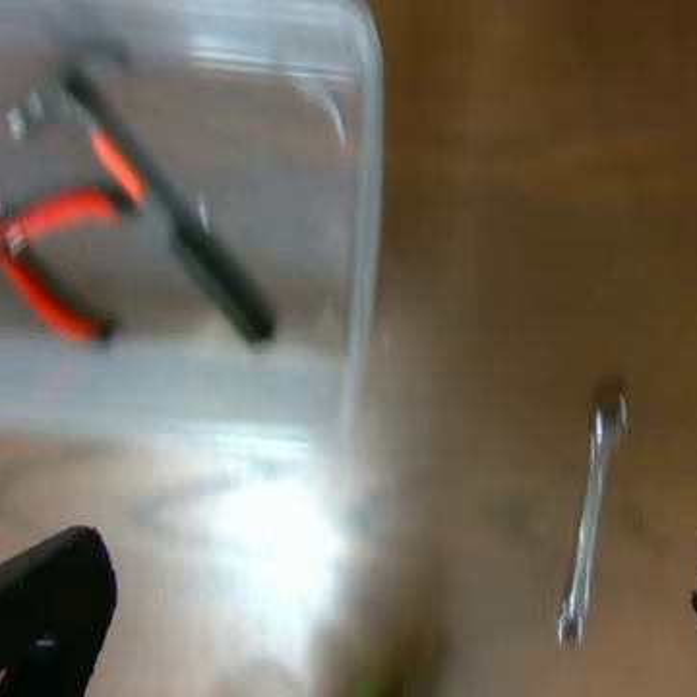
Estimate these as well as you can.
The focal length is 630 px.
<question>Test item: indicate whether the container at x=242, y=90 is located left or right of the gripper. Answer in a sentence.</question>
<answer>Relative to the gripper, the container at x=242, y=90 is on the left.</answer>
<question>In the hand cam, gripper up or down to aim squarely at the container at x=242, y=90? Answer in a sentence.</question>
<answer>Judging by the wrist camera, the tool tip reaches alignment with the container at x=242, y=90 by moving up.</answer>
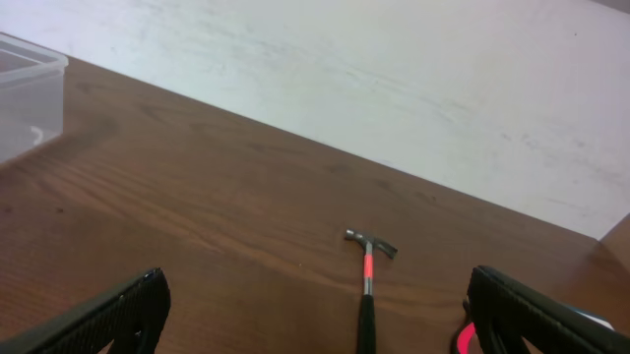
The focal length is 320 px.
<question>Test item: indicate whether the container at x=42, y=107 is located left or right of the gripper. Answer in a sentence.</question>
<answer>Relative to the gripper, the container is on the left.</answer>
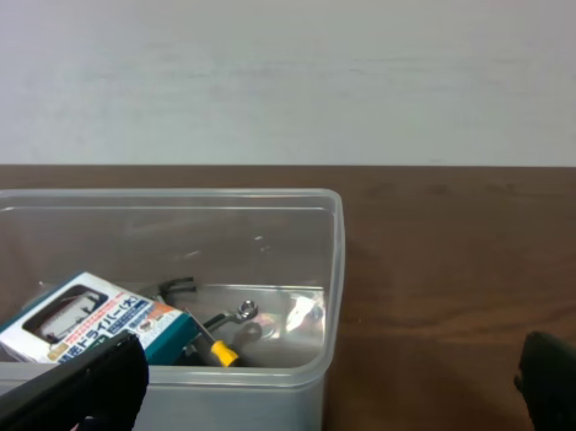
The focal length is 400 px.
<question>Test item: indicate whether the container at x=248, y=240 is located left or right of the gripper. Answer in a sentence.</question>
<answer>Relative to the gripper, the container is on the left.</answer>
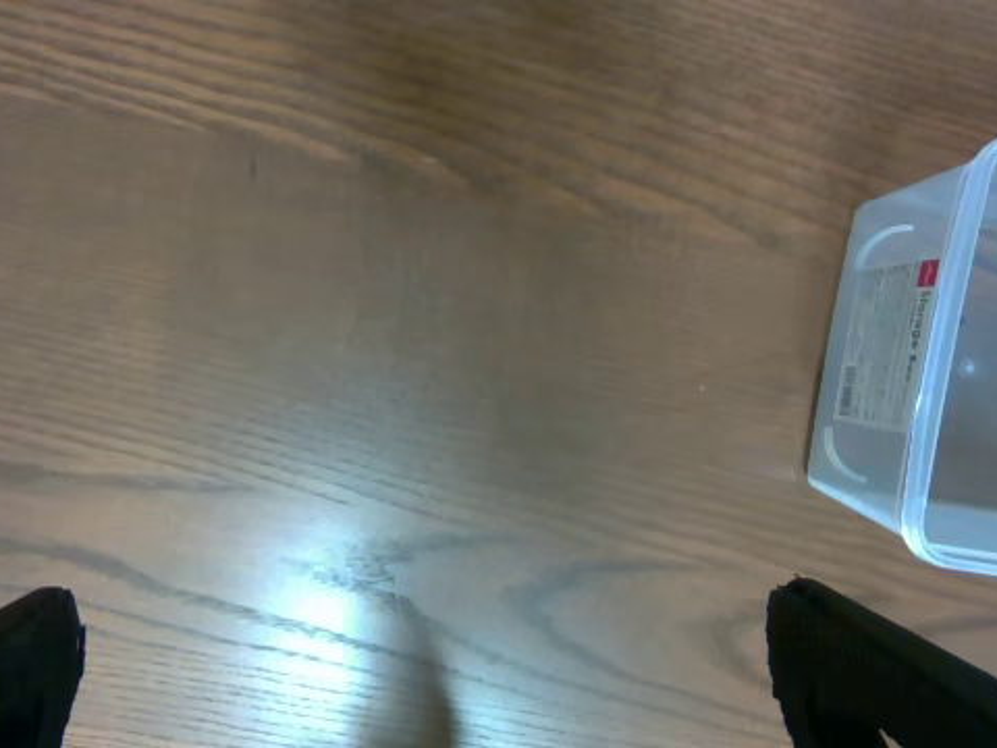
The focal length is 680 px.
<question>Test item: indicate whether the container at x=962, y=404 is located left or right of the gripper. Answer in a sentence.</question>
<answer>Relative to the gripper, the container is on the right.</answer>
